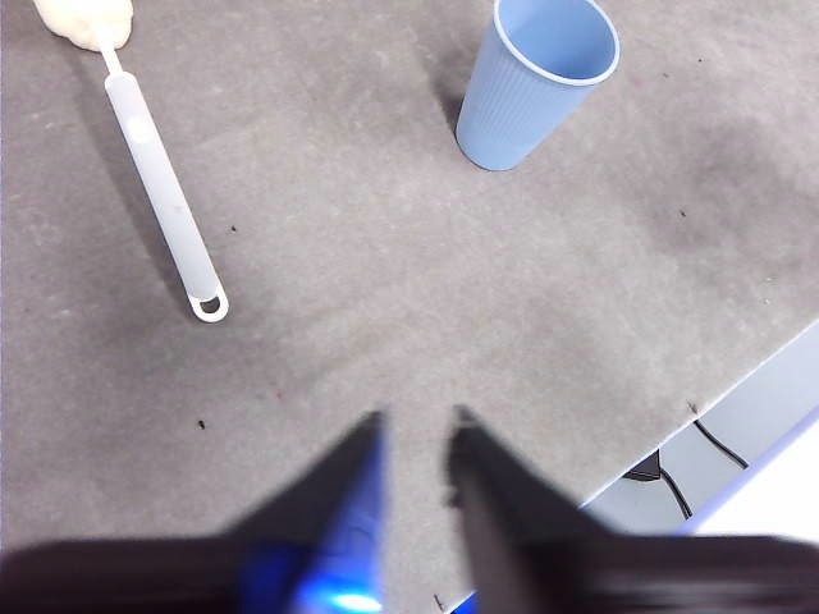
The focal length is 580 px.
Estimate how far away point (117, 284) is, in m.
0.328
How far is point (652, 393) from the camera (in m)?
0.398
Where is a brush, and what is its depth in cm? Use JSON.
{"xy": [158, 173], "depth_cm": 34.1}
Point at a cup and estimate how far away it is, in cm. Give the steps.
Pixel: (536, 83)
Edges: (475, 64), (584, 99)
Span in the image = √((584 - 475)² + (99 - 64)²) = 114 px
True span ≈ 7.1 cm
Depth = focal length · true span / span in the image = 580 · 7.1 / 114 = 36.1 cm
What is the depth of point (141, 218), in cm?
34.7
